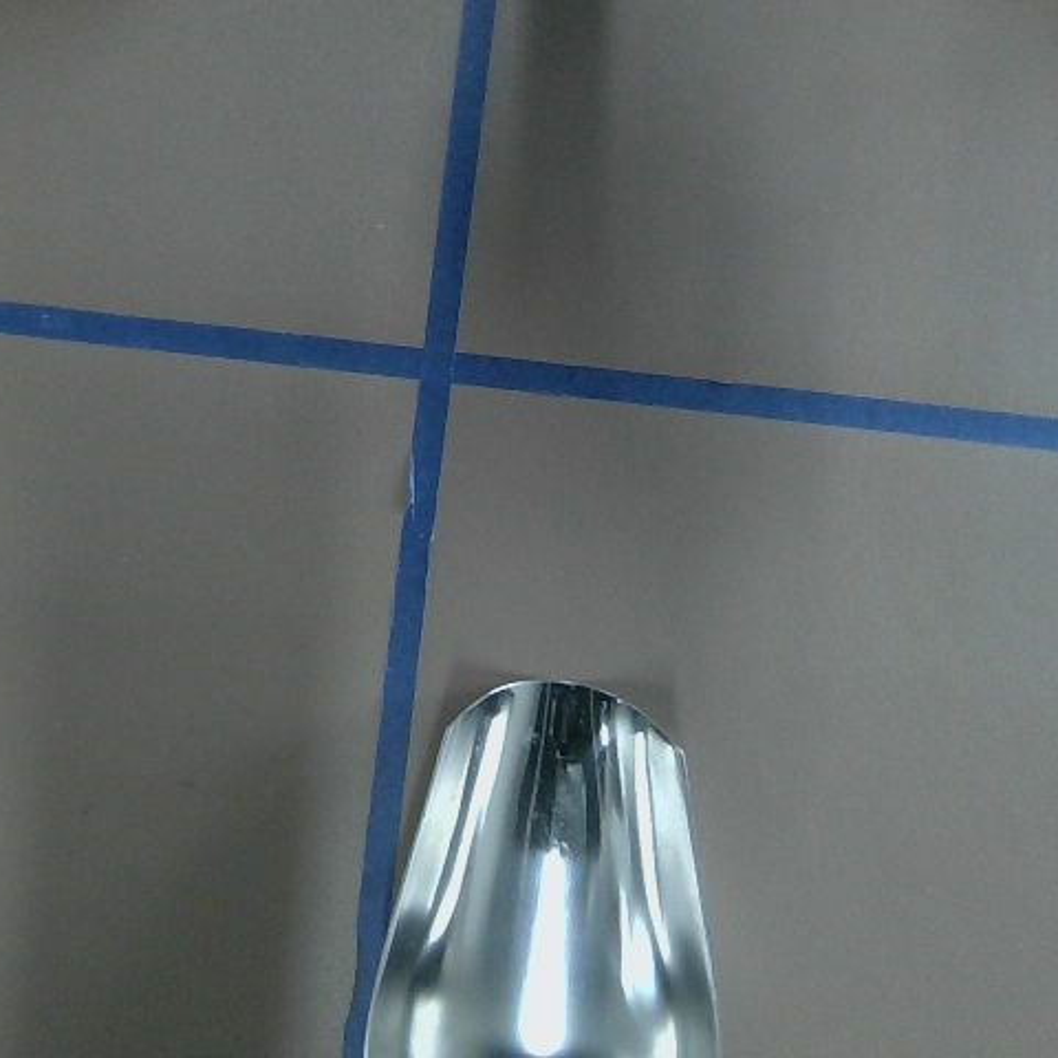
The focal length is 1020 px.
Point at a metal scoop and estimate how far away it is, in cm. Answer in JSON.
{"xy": [549, 937], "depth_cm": 30.4}
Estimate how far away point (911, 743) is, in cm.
32.6
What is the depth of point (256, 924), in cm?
32.2
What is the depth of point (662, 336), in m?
0.324
